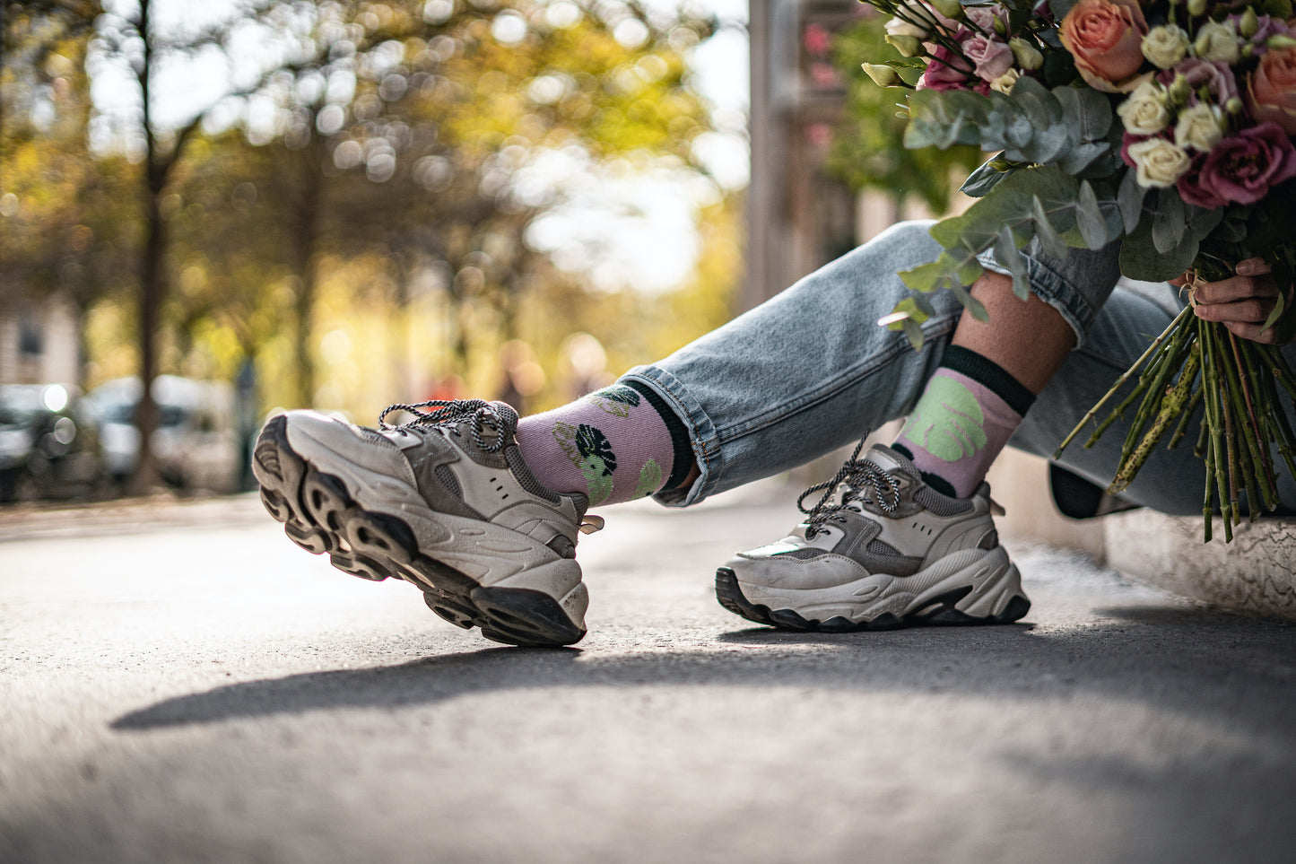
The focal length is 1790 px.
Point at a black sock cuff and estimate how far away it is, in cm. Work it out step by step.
Pixel: (674, 430)
Opposite edges: (641, 381), (687, 476)
Size in pixels = √((687 - 641)² + (476 - 381)²) = 106 px
Physical size ≈ 8.6 cm
Distance = focal length × physical size / size in pixels = 1790 × 8.6 / 106 = 145.2 cm
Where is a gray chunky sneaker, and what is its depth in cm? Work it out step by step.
Pixel: (434, 512)
Opposite edges: (261, 435), (587, 593)
Size in pixels = √((587 - 261)² + (593 - 435)²) = 362 px
Physical size ≈ 27.4 cm
Distance = focal length × physical size / size in pixels = 1790 × 27.4 / 362 = 135.5 cm
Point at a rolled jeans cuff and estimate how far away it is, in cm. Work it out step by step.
Pixel: (1068, 281)
Opposite edges: (978, 256), (1111, 292)
Size in pixels = √((1111 - 978)² + (292 - 256)²) = 138 px
Physical size ≈ 11.2 cm
Distance = focal length × physical size / size in pixels = 1790 × 11.2 / 138 = 145.3 cm
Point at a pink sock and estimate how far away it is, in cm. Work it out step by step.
Pixel: (599, 447)
Opposite edges: (517, 442), (673, 449)
Size in pixels = √((673 - 517)² + (449 - 442)²) = 156 px
Physical size ≈ 12.6 cm
Distance = focal length × physical size / size in pixels = 1790 × 12.6 / 156 = 144.6 cm
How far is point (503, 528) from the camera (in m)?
1.362
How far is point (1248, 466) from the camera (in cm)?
144.5
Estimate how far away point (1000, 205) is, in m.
1.295
